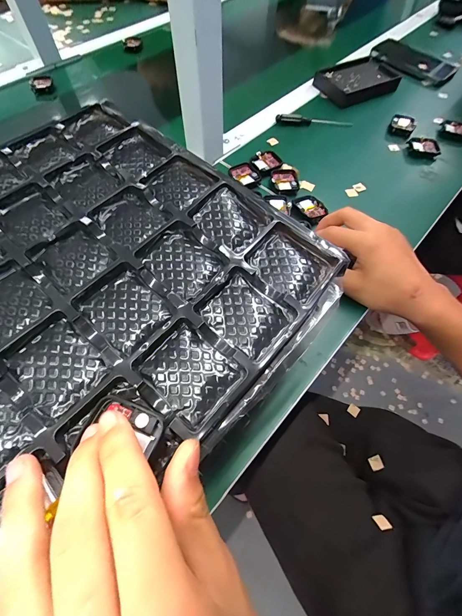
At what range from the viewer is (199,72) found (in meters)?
0.326

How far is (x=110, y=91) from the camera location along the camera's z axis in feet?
2.093

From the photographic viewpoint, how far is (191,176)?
23.9 centimetres

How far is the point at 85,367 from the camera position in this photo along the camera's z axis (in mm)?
170

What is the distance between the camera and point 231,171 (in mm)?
413

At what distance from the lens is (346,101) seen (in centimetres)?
52.0

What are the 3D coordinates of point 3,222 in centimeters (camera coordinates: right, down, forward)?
(-17.3, -6.5, 22.0)

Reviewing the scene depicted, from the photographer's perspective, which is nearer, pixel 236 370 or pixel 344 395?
pixel 236 370

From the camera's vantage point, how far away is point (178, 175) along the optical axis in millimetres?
240

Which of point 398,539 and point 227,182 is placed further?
point 398,539

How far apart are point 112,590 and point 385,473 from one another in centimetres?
37.0

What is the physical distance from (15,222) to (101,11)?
0.835 metres

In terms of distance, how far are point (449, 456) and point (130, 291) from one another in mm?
450

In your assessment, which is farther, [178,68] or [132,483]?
[178,68]

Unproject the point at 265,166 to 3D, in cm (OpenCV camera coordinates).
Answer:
(5.0, -20.7, 42.3)

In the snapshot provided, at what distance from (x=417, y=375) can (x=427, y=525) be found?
0.821m

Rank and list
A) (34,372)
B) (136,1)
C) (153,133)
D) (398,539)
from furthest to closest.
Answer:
(136,1)
(398,539)
(153,133)
(34,372)

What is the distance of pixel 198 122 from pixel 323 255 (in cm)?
29.1

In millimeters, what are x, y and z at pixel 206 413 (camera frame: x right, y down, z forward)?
(-14, 60, 165)

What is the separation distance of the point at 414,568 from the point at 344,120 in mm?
614

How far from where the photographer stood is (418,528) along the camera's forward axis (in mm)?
325

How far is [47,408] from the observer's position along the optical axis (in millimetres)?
159

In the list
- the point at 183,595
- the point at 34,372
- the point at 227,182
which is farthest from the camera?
the point at 227,182
